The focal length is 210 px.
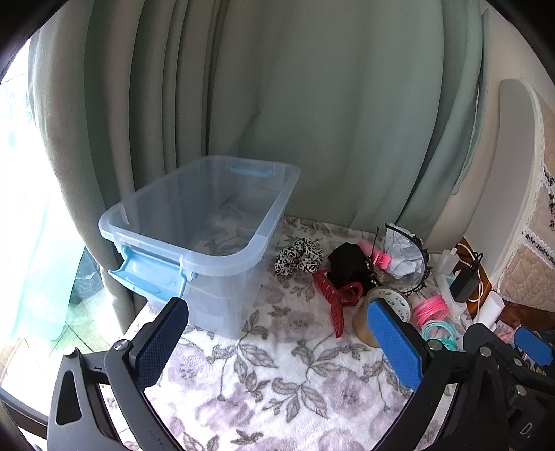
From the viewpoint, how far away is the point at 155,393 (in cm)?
18.1

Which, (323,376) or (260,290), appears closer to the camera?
(323,376)

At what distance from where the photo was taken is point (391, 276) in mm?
375

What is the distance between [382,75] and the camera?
281mm

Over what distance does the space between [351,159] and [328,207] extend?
0.129 metres

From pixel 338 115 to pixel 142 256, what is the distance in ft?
1.331

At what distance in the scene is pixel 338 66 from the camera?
293mm

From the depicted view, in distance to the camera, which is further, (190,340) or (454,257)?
(454,257)

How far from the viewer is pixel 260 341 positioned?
271 millimetres

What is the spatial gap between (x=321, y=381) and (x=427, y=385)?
0.230 metres

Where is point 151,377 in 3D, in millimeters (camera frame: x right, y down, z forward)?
(-49, 54, 60)

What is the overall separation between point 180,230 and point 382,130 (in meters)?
0.448

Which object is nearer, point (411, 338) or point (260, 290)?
point (411, 338)

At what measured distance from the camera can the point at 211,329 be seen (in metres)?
0.263

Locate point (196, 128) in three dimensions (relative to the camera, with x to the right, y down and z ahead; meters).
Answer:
(-0.170, -0.236, 0.389)

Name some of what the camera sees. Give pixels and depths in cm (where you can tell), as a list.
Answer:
- clear blue-tinted bin (149, 239)
- black cloth (347, 265): 35.7 cm
- leopard scrunchie (300, 258): 37.3 cm

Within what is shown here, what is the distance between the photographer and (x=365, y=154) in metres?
0.400

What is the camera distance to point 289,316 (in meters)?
0.310
